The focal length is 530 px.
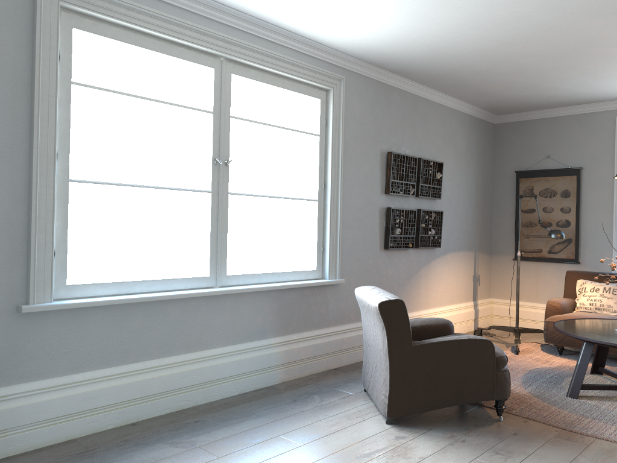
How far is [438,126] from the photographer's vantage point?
5991 mm

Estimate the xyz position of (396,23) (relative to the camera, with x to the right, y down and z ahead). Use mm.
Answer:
(646, -1505, 3939)

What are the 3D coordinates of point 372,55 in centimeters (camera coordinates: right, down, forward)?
(56, -151, 466)

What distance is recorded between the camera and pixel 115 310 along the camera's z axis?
3223 mm

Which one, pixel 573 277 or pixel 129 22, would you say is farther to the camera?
pixel 573 277

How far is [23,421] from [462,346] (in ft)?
8.34

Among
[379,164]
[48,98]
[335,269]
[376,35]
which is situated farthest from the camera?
[379,164]

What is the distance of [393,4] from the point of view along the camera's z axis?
3601 millimetres

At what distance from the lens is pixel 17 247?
2819mm

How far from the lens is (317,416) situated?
3.46 m

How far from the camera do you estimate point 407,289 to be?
5.58 meters

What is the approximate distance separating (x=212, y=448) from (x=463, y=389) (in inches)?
61.6

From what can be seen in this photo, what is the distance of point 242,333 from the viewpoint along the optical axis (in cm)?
395

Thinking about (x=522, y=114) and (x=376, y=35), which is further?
(x=522, y=114)

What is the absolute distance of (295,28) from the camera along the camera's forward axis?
4.08 meters

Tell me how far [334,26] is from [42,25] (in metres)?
2.03

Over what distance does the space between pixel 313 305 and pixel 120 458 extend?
2085 mm

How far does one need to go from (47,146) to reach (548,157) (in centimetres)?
570

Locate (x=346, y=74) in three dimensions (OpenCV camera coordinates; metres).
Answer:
(0.34, -1.37, 4.78)

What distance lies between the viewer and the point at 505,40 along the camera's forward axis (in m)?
4.21

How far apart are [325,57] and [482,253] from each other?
11.8ft

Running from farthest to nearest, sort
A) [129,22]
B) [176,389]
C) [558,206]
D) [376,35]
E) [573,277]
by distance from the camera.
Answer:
[558,206], [573,277], [376,35], [176,389], [129,22]

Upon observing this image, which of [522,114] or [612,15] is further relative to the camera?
[522,114]
